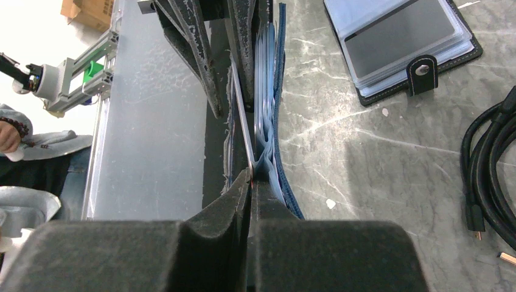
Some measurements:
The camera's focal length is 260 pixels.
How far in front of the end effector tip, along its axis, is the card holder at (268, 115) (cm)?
0.9 centimeters
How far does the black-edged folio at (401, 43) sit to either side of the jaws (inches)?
5.3 inches right
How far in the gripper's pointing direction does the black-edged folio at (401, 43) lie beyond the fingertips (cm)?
14.9 centimeters
